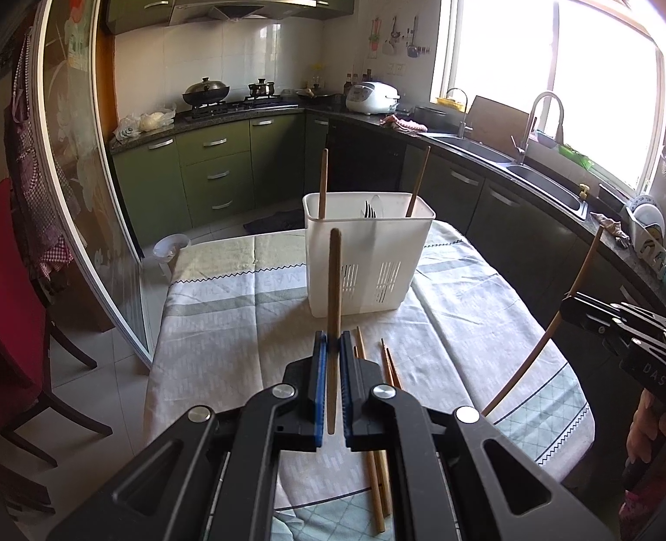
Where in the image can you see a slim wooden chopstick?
(334,294)

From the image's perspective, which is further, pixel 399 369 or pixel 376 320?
pixel 376 320

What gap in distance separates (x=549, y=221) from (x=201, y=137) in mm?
1739

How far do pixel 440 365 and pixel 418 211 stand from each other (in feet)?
0.658

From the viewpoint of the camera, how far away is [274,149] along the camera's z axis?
1.638 m

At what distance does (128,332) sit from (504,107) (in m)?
2.020

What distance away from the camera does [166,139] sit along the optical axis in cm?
117.1

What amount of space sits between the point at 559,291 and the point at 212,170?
73.92 inches

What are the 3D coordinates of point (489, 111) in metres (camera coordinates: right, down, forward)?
(0.858, -0.878, 1.093)

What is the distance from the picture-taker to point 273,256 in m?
0.462

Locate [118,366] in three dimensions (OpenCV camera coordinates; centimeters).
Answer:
(-102.8, 45.4, 90.9)

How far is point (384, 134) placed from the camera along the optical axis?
3.757ft

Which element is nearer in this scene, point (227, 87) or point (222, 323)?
point (222, 323)

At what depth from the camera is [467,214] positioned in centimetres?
95.6

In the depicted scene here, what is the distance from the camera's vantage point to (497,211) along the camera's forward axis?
32.74 inches

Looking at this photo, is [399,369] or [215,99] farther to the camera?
[215,99]

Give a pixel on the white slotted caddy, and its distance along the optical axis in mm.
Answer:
(368, 255), 299 mm

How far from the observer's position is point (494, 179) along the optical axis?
795 millimetres

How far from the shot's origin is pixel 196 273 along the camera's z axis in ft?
1.367
